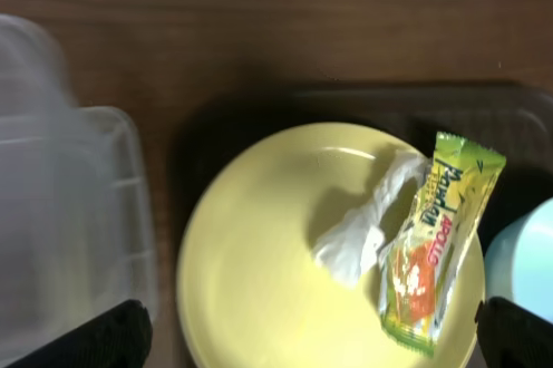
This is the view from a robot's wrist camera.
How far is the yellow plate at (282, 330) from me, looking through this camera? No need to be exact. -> 222 mm
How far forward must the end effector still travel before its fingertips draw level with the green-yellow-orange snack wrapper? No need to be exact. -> 117 mm
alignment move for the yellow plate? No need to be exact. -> left 17 mm; down 103 mm
